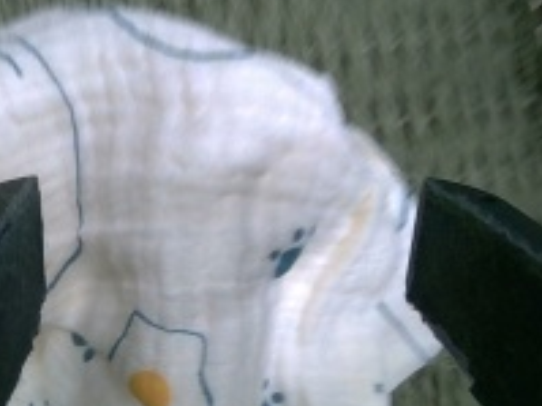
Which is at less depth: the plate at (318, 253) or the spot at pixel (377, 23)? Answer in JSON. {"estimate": null}
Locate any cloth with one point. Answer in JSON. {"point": [200, 262]}
